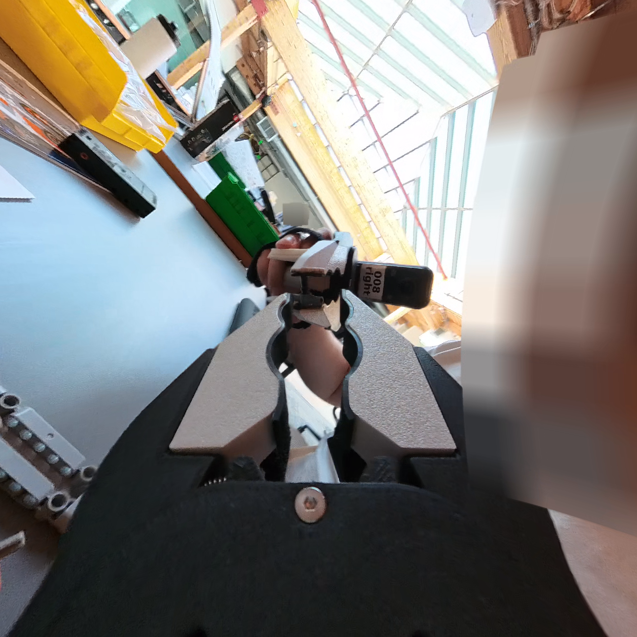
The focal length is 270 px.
Query: Tell me the distance from the camera to the spot at pixel (578, 546).
A. 92.4 cm
B. 42.1 cm
C. 8.7 cm
D. 19.2 cm
Result: D.
Query: Distance of the spot at pixel (195, 72) from the lens?
A. 221.4 cm
B. 478.5 cm
Result: B.
Query: Work out how far the spot at pixel (204, 309) is from the camera's viewpoint.
A. 37.3 cm
B. 24.1 cm
Result: A.
Query: Depth to the spot at pixel (156, 460), please.
A. 10.3 cm
B. 6.1 cm
Result: B.
Query: Estimate the camera's range to the spot at pixel (65, 22).
A. 35.0 cm
B. 18.1 cm
Result: A.
Query: Is the spot at pixel (18, 81) located more distant from the camera compared to the spot at pixel (38, 298)?
A. Yes
B. No
Result: A.
Query: What is the distance between the spot at pixel (65, 22) and the spot at pixel (204, 309), measured point to point?
A. 26.4 cm
B. 41.3 cm
C. 64.8 cm
Result: B.
